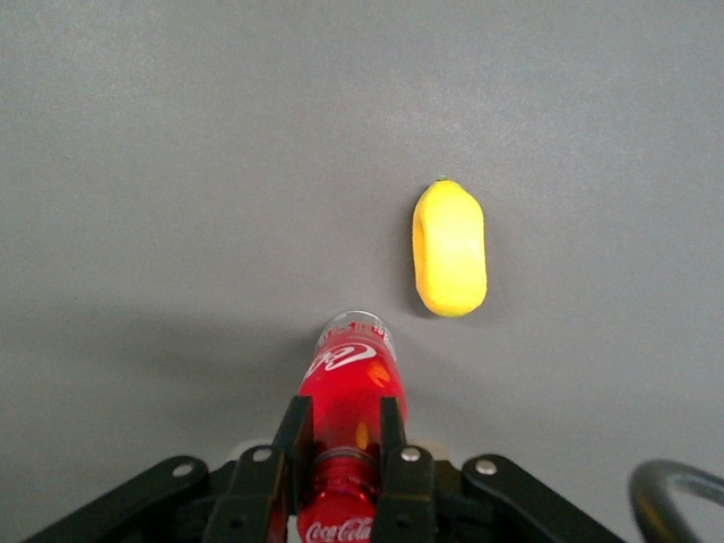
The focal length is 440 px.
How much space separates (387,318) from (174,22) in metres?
0.242

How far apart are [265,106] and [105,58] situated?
10.8cm

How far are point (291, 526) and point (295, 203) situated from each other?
0.192m

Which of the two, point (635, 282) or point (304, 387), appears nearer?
point (304, 387)

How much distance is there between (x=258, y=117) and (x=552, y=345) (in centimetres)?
26.1

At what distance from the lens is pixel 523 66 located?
0.292 metres

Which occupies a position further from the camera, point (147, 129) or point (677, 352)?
point (677, 352)

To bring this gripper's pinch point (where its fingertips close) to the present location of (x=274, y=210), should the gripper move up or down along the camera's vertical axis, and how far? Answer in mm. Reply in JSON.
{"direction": "up", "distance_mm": 95}

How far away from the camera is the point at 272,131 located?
11.46 inches

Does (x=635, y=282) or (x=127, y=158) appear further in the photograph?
(x=635, y=282)

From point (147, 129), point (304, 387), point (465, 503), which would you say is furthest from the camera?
point (147, 129)

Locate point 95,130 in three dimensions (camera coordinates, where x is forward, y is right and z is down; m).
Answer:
(0.287, -0.181, -0.094)

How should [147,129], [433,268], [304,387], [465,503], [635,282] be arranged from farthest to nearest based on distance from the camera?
1. [635,282]
2. [147,129]
3. [433,268]
4. [304,387]
5. [465,503]

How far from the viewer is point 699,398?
1.062ft

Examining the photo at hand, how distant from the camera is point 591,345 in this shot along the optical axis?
31.6 cm

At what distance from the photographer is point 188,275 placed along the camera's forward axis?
300 millimetres

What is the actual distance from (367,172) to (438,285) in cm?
9.3

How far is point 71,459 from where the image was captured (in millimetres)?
313

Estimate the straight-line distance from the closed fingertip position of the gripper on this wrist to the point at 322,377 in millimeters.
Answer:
28

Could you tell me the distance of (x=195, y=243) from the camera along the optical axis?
11.73 inches

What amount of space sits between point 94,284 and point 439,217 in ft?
0.782

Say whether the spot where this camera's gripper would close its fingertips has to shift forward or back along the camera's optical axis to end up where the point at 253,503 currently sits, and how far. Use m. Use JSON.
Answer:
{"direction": "back", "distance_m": 0.070}

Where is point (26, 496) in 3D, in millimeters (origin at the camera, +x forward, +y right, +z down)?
(315, -248, 163)

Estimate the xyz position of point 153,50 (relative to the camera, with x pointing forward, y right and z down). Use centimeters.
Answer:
(28.2, -14.0, -14.5)

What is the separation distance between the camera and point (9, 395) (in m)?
0.306

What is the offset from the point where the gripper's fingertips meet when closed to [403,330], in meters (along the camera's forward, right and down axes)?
(0.155, 0.035, -0.012)

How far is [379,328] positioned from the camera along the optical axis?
0.270 meters
